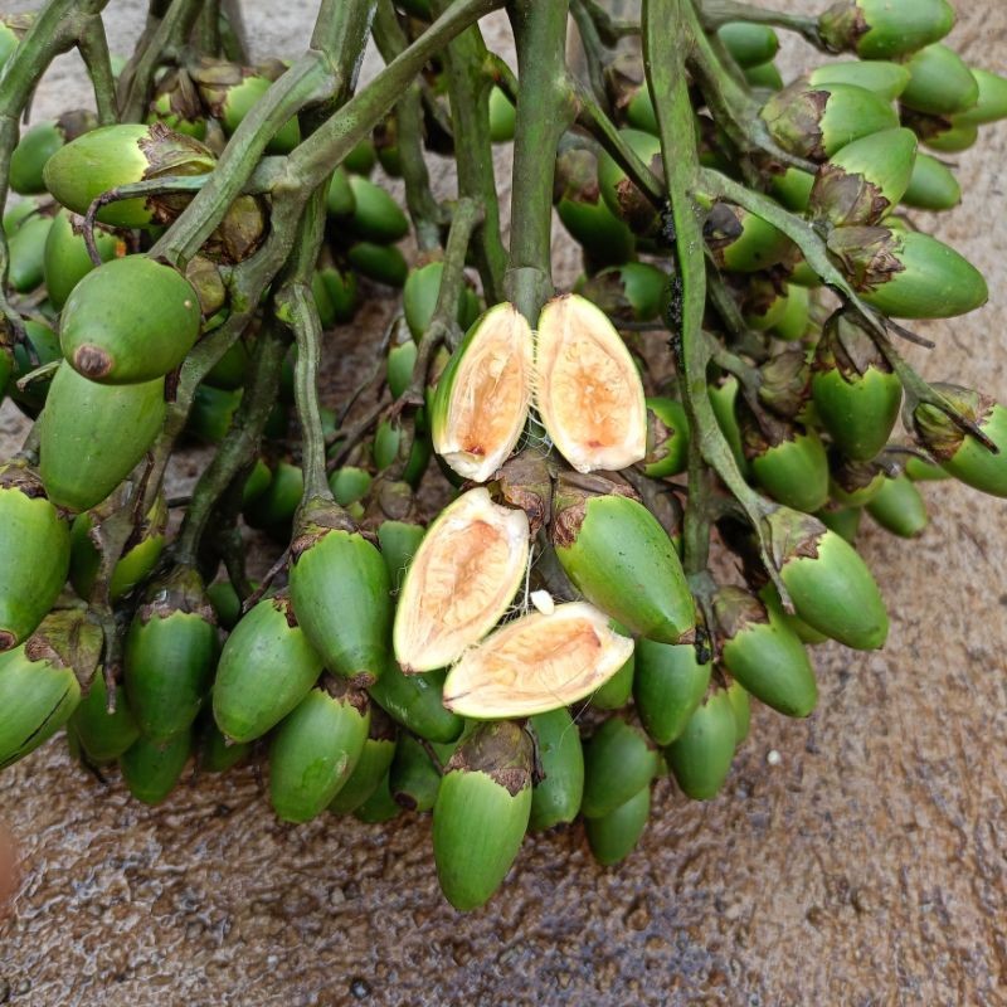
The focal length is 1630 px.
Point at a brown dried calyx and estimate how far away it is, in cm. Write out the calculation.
Pixel: (496, 755)
Edges: (456, 749), (533, 762)
Span in the image = √((533 - 456)² + (762 - 749)²) = 78 px
Actual span ≈ 2.0 cm
Depth = focal length · actual span / span in the image = 1630 · 2.0 / 78 = 41.8 cm
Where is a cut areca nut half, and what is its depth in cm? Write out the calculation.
Pixel: (538, 665)
Edges: (444, 697), (628, 637)
Span in the image = √((628 - 444)² + (697 - 637)²) = 194 px
Actual span ≈ 5.0 cm
Depth = focal length · actual span / span in the image = 1630 · 5.0 / 194 = 42.0 cm
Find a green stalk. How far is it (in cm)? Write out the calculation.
Pixel: (236, 443)
Edges: (180, 562), (278, 330)
Span in the image = √((278 - 180)² + (562 - 330)²) = 252 px
Actual span ≈ 7.6 cm
Depth = focal length · actual span / span in the image = 1630 · 7.6 / 252 = 49.2 cm
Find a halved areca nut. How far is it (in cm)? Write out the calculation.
Pixel: (460, 580)
Edges: (409, 671), (501, 506)
Span in the image = √((501 - 409)² + (671 - 506)²) = 189 px
Actual span ≈ 4.8 cm
Depth = focal length · actual span / span in the image = 1630 · 4.8 / 189 = 41.4 cm
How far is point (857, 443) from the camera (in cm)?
48.0
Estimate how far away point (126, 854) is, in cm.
52.5
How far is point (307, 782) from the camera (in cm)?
44.1
